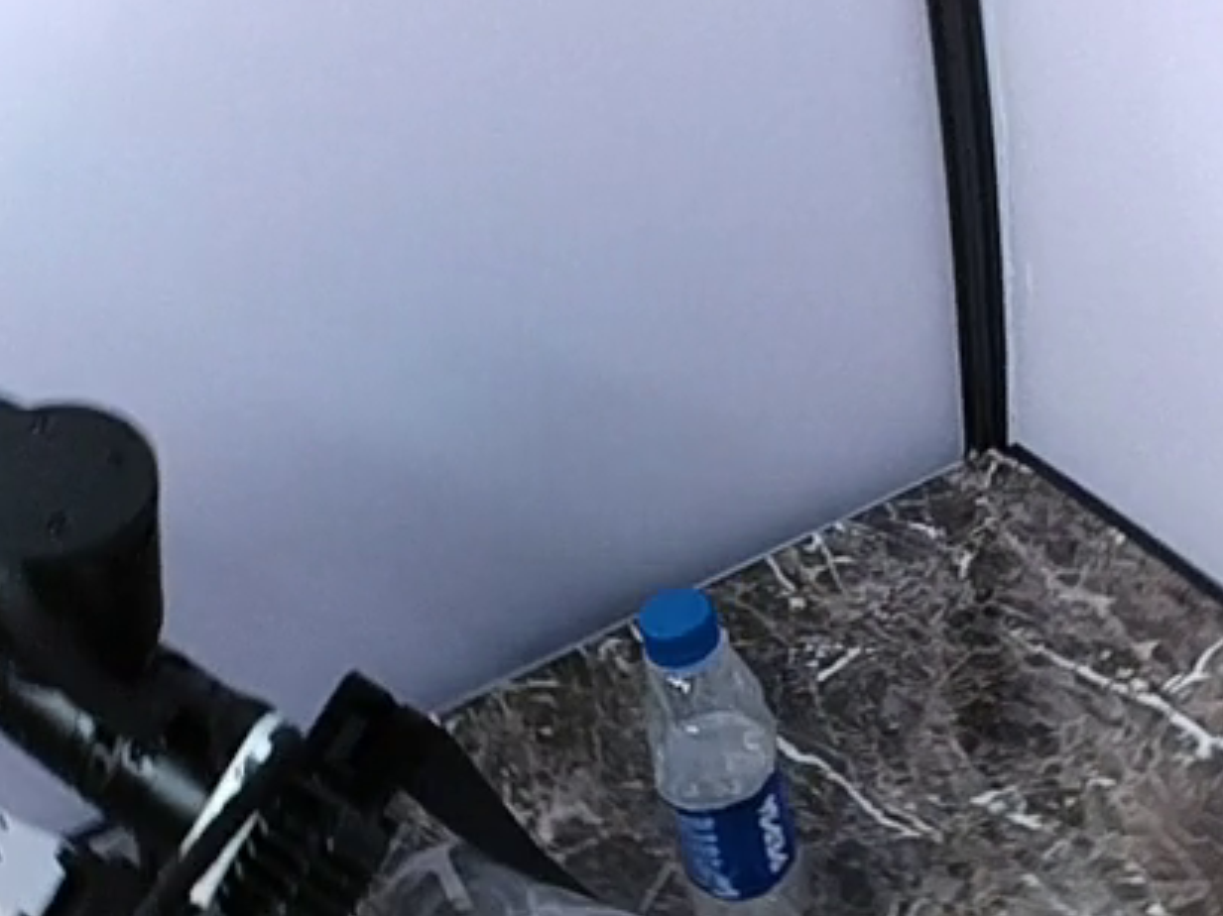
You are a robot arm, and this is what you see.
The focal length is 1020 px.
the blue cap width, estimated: 3.1 centimetres
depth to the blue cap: 39.4 centimetres
